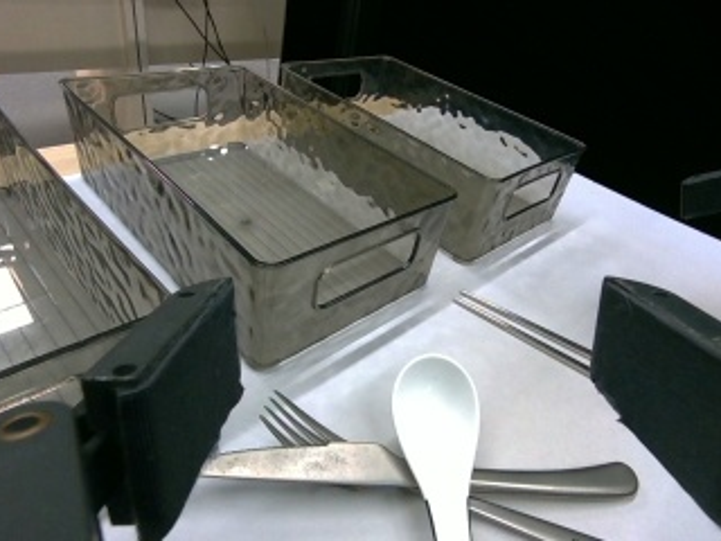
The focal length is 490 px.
| the spoon at [435, 424] depth (from camera) | 9.1in. |
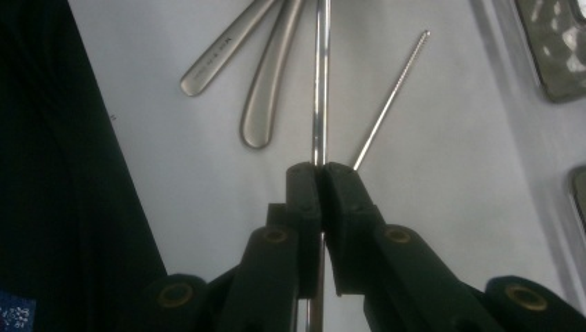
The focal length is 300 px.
| the white bench at [444, 228] depth (from camera) | 6.9in. |
